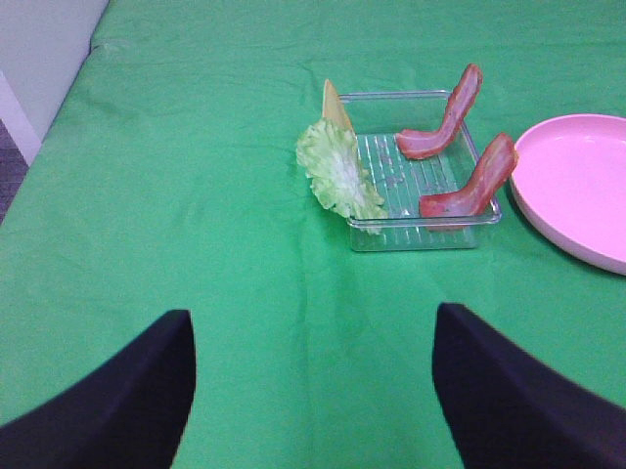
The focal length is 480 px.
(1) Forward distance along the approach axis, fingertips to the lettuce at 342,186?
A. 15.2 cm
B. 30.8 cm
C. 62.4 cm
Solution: B. 30.8 cm
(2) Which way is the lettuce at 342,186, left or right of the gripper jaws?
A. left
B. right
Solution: B. right
